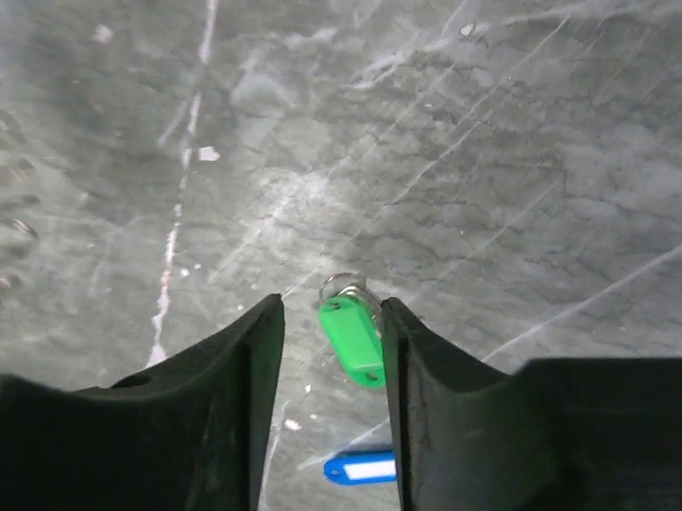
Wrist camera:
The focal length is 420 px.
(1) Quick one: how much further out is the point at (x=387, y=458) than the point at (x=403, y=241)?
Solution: 4.0 cm, approximately.
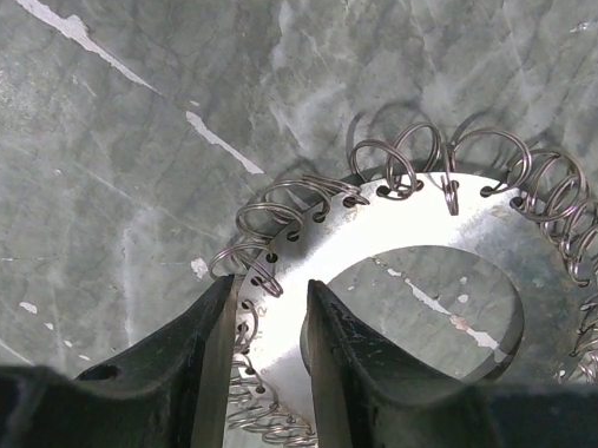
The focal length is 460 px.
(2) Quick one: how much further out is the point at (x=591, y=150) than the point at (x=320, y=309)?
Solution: 4.1 cm, approximately.
